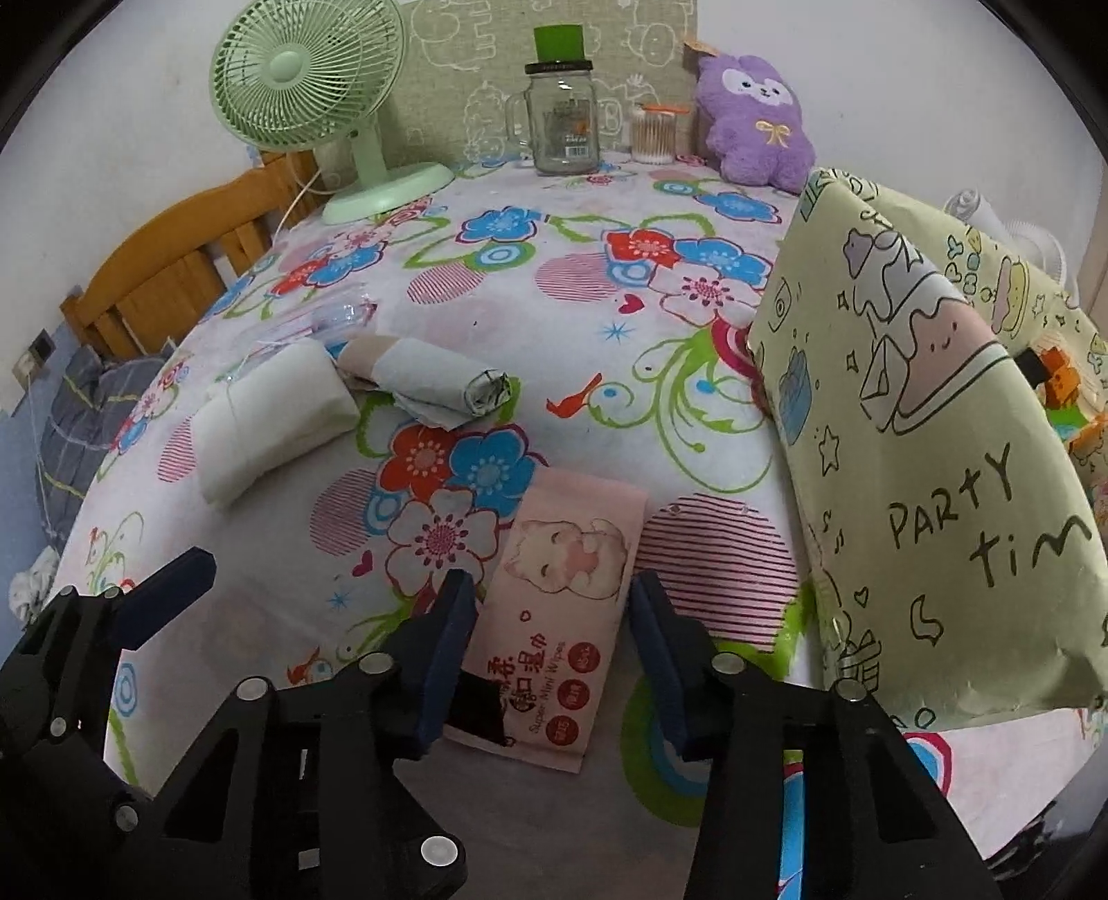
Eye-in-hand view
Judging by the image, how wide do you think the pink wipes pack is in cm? about 3.9 cm
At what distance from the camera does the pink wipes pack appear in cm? about 11.2 cm
